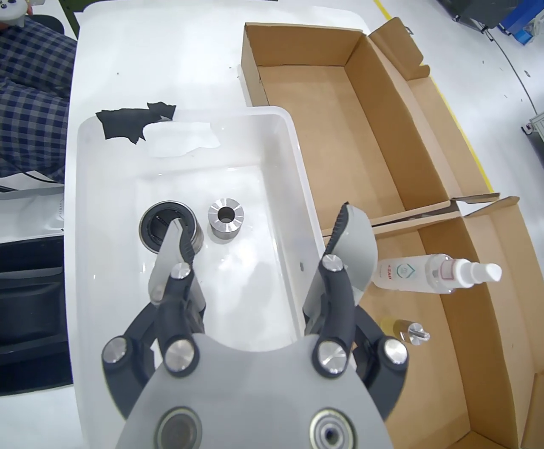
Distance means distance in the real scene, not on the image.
The distance separating the spot at (298,74) and the spot at (171,102) is roughly 223 millimetres.
The picture puts the spot at (200,118) at a depth of 195 millimetres.
From the lens, the spot at (256,198) is about 280 millimetres away.
The scene depth at the spot at (289,78) is 349 millimetres.
The range from the camera to the spot at (348,83) is 370 millimetres.
Comparing the spot at (214,267) with the spot at (171,102), the nearer to the camera is the spot at (214,267).
The Euclidean distance from the spot at (348,83) to the spot at (214,267) measures 399 millimetres.
From where the picture was taken, the spot at (298,74) is about 355 millimetres away.
